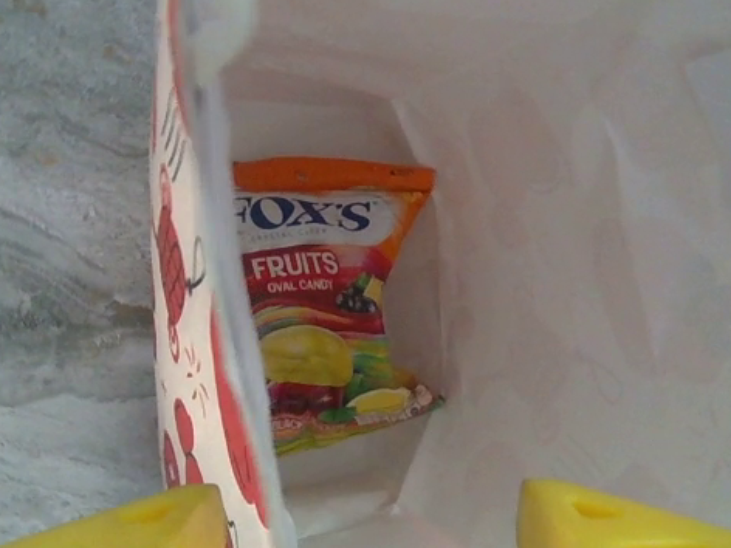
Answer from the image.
1. how far is it the paper bag at pixel <600, 225> to pixel <702, 534>
I need it in m. Roughly is fine. Digits only.
0.16
2. How much extra depth does the orange-yellow packet at pixel <322, 301> have over the paper bag at pixel <600, 225>? I need it in m. Roughly is fine. Digits only.
0.07
3. Pixel <126, 116> vs pixel <666, 248>, which is nearer the lens?
pixel <666, 248>
